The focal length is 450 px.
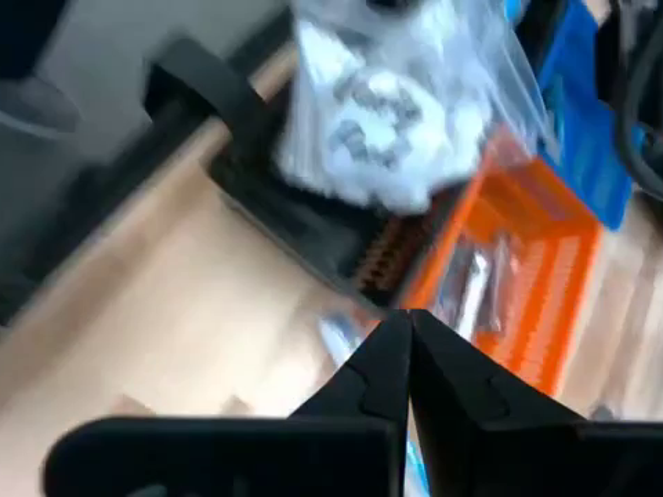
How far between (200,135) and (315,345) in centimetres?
13.0

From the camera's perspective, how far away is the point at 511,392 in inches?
2.50

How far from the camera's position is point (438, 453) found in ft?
0.252

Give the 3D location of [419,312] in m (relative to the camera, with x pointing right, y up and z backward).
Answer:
(0.020, -0.015, -0.100)

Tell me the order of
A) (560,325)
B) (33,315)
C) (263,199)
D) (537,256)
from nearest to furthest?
(33,315) → (263,199) → (560,325) → (537,256)

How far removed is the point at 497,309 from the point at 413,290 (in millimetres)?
105

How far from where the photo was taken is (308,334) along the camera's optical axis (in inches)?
10.02

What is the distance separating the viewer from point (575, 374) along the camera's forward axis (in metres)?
0.350

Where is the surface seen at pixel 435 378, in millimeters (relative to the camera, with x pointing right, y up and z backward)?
(18, -22, -76)

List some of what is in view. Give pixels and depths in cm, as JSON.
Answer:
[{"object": "orange tray", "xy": [518, 262], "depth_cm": 32.5}]

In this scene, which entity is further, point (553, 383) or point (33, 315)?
point (553, 383)

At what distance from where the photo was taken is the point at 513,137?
0.237m

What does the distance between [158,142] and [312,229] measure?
92 mm

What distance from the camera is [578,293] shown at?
11.11 inches

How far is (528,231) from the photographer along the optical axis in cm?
33.0

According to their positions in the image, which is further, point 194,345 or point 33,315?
point 194,345

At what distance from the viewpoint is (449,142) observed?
9.22 inches

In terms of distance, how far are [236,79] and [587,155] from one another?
11.41 inches
